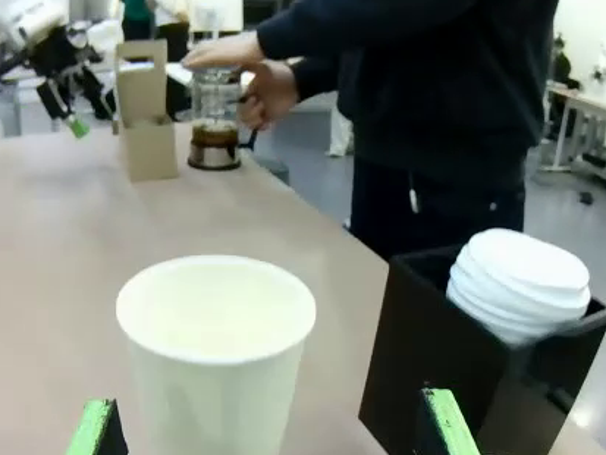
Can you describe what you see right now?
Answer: A white cup and a black container holding stacked white lids are close by on a table, while a person in dark clothes handles a French press with dark liquid in it further back, near a cardboard box and a robot arm.
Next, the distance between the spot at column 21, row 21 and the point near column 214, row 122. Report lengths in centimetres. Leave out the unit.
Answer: 38.7
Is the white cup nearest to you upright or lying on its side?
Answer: Upright
